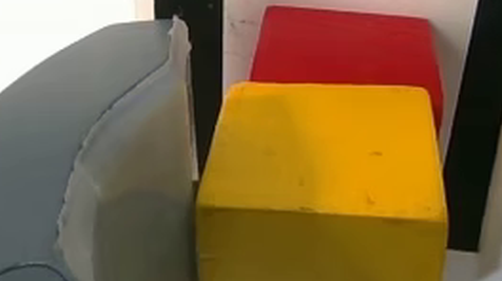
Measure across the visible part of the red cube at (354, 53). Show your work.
True size ≈ 4.2 cm
Edge pixels: (261, 28), (441, 77)
Size in pixels = √((441 - 261)² + (77 - 28)²) = 187 px
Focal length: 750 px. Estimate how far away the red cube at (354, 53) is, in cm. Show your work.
Distance from the camera = focal length × true size / size in pixels = 750 × 4.2 / 187 = 16.8 cm
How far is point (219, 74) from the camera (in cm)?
20.0
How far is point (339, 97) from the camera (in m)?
0.141
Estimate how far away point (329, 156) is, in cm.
12.7
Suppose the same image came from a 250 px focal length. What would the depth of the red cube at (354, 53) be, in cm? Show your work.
Distance from the camera = focal length × true size / size in pixels = 250 × 4.2 / 187 = 5.6 cm
